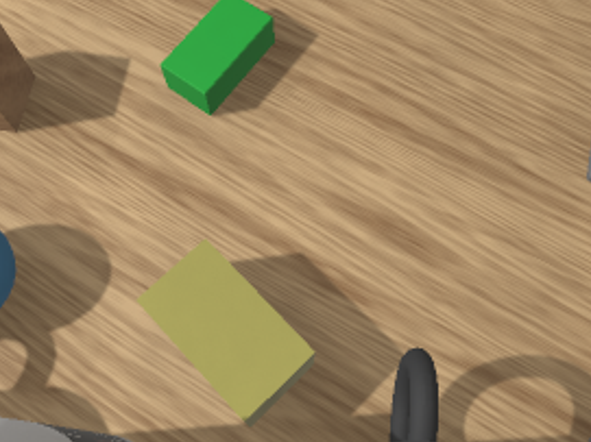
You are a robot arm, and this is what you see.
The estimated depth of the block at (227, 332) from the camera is 29.9 centimeters.
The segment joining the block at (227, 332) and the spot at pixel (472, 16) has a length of 23.3 centimeters.
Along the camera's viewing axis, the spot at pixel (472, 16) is 39.9 centimeters out.
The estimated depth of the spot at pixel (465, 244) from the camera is 35.5 centimeters.
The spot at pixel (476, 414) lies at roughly 32.8 centimeters from the camera.
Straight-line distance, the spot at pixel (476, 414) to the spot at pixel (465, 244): 8.2 centimeters.
